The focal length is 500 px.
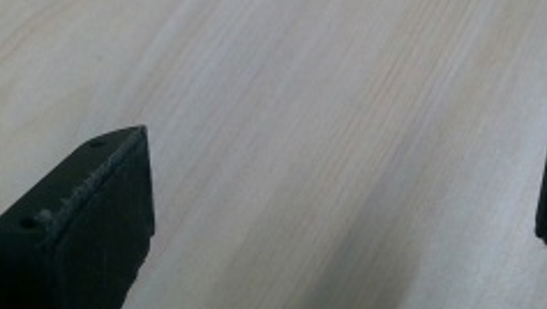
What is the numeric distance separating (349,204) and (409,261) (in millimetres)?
23

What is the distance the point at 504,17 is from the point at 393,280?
98 mm

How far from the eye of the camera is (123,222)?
0.085 meters

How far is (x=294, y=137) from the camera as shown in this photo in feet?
0.505

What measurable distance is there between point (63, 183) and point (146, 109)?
0.277 ft

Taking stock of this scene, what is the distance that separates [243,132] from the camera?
15.5cm

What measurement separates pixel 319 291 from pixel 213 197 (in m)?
0.040

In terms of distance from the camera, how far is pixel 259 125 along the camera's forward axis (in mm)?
155

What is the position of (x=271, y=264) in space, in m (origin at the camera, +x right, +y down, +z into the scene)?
(0.000, 0.031, 0.143)

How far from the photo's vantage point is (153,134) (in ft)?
0.508

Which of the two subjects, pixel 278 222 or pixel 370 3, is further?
pixel 370 3

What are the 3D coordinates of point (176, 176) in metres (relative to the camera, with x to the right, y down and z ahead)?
(-0.028, 0.006, 0.151)

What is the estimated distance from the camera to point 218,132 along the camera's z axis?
6.09 inches

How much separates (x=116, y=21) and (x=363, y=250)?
0.108m

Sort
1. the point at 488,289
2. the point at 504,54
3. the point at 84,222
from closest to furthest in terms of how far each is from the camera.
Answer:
the point at 84,222, the point at 488,289, the point at 504,54

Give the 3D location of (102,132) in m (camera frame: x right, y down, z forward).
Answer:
(-0.052, -0.007, 0.155)

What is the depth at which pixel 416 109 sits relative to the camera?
6.17 inches

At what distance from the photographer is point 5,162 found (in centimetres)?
15.3

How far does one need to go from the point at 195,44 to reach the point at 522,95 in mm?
108

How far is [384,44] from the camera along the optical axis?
164 mm

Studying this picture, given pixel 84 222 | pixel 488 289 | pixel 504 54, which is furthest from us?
pixel 504 54

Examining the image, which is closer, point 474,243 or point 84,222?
point 84,222
